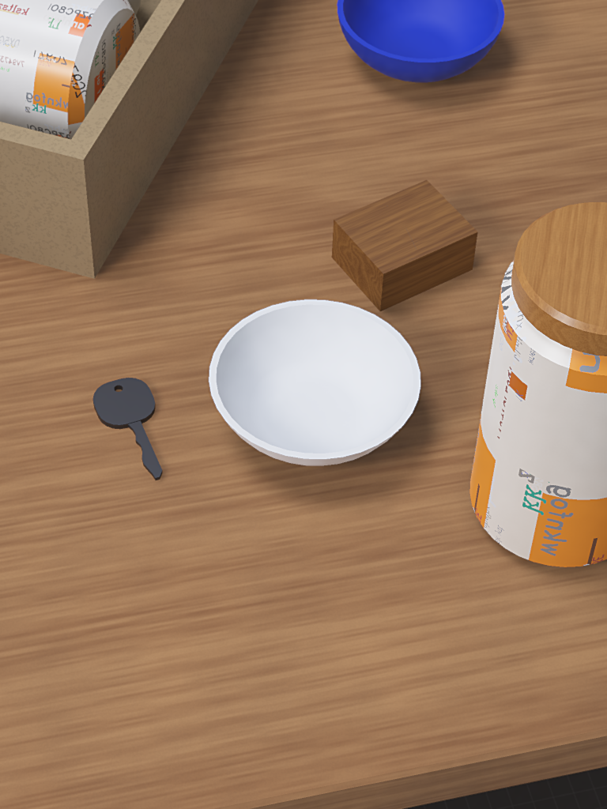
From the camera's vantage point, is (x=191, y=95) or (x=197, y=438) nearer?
(x=197, y=438)

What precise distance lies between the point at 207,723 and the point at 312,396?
0.169m

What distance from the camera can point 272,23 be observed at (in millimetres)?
964

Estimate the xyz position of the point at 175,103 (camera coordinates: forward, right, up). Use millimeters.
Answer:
(883, -64, 151)

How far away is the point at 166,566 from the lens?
73.0 centimetres

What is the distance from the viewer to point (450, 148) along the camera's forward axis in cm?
90.2

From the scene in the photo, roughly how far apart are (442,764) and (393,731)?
0.023 m

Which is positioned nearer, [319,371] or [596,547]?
[596,547]

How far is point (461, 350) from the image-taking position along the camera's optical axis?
0.812 m

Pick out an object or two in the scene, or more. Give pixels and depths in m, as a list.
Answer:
- bowl [420, 35]: 0.954 m

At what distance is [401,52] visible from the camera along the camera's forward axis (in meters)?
0.944

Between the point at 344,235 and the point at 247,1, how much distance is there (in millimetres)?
199

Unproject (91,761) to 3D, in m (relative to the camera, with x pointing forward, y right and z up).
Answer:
(0.670, -0.081, -0.136)

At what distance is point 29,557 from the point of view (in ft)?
2.397

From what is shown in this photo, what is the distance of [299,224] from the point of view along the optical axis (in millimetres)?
863

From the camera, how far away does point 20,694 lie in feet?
2.259

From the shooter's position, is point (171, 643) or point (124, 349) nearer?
point (171, 643)

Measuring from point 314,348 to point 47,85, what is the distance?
0.590 ft
